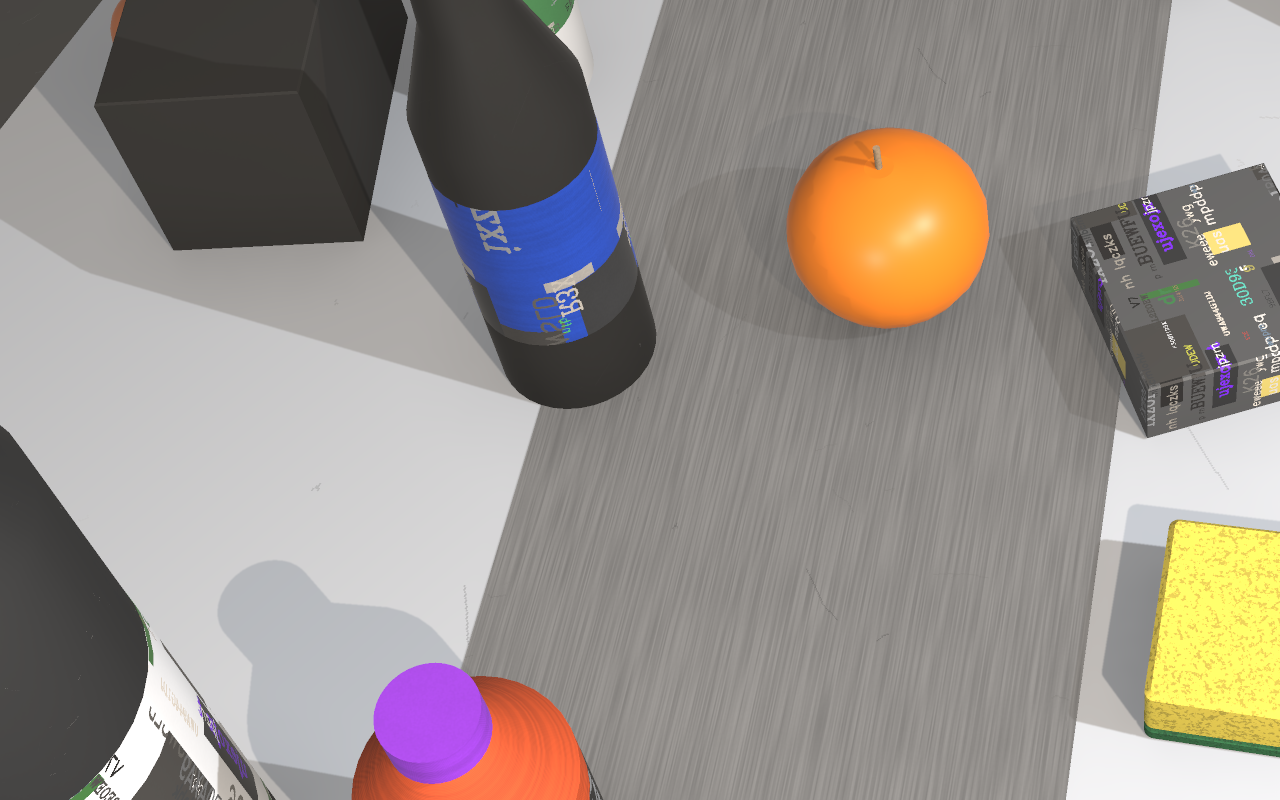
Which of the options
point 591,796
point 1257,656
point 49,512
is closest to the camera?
point 49,512

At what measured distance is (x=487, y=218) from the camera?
0.734 m

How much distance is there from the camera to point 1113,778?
70.0 cm

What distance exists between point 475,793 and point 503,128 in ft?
0.715

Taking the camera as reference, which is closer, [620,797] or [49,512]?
[49,512]

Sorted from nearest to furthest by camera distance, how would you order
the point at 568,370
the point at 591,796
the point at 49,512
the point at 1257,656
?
the point at 49,512
the point at 591,796
the point at 1257,656
the point at 568,370

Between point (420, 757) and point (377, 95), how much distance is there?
0.394m

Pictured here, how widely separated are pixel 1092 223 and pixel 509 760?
31.3 cm

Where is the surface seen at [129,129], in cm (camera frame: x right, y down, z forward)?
(-19.4, -10.3, 84.3)

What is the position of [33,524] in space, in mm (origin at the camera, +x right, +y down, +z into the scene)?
(-148, 30, 539)

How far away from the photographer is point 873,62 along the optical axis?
2.934ft

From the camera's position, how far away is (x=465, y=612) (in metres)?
0.779

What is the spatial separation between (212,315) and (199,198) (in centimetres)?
4.7

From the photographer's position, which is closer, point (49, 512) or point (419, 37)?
point (49, 512)

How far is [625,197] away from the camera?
87.7cm

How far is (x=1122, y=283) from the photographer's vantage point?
2.534 ft

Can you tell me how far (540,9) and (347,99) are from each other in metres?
0.084

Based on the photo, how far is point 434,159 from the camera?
0.720 metres

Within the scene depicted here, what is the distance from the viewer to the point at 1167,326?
75.8 centimetres

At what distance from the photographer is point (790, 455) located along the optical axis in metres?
0.792

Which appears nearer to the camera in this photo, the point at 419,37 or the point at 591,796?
the point at 591,796

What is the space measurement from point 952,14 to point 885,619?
0.282 meters

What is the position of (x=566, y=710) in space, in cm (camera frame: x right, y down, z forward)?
(-2.5, 10.5, 74.9)
